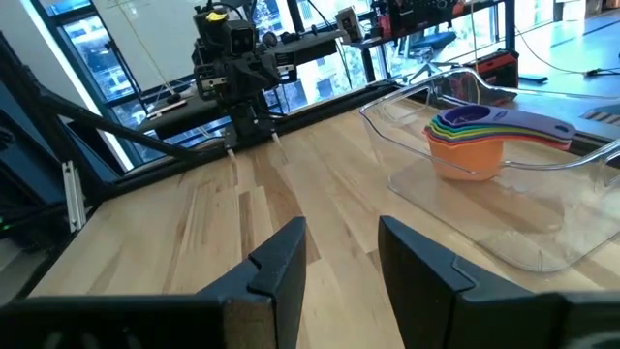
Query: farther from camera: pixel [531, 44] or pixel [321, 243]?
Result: pixel [531, 44]
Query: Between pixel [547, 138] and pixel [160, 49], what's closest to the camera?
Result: pixel [547, 138]
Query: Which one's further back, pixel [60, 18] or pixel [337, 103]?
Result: pixel [60, 18]
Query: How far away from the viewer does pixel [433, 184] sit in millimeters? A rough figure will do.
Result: about 398 millimeters
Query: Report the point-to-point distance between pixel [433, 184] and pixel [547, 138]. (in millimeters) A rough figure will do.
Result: about 129 millimeters
